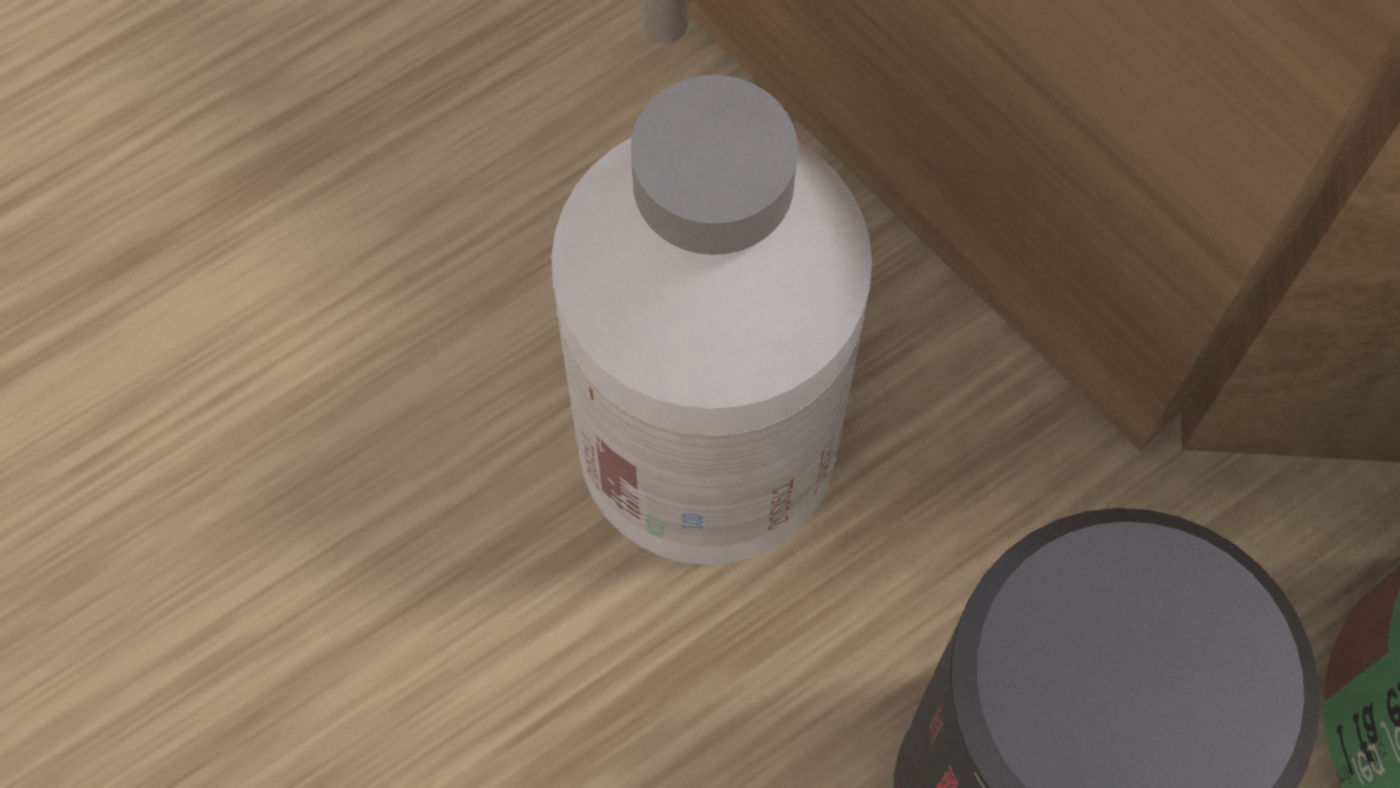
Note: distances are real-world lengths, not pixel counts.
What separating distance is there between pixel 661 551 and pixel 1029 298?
10.9cm

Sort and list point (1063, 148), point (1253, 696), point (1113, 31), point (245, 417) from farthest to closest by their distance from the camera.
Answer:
point (245, 417)
point (1063, 148)
point (1113, 31)
point (1253, 696)

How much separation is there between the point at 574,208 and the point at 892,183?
0.132m

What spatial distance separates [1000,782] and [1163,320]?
0.437 feet

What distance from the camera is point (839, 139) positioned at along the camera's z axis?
52.3 centimetres

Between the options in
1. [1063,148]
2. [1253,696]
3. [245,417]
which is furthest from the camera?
[245,417]

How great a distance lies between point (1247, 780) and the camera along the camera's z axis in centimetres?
35.4

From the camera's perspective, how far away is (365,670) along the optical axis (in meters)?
0.485

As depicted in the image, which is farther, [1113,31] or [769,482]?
[769,482]

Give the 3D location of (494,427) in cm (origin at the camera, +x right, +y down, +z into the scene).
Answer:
(-5.1, 0.8, 50.8)

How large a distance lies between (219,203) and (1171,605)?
0.922 feet

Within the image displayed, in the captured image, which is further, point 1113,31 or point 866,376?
point 866,376

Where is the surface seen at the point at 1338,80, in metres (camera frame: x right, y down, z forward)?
(0.107, -0.052, 0.340)

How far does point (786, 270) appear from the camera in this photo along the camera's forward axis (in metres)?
0.383

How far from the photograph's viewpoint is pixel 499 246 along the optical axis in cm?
52.6

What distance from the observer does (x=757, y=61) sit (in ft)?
1.743

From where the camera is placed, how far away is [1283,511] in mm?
500

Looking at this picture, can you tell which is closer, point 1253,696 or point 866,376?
point 1253,696

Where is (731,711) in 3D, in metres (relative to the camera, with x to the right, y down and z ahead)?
(0.007, 0.075, 0.482)

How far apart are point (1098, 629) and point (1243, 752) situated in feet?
0.107

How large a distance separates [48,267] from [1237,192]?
30.2cm

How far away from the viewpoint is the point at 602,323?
1.293 ft

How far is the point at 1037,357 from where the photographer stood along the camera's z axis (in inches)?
20.28
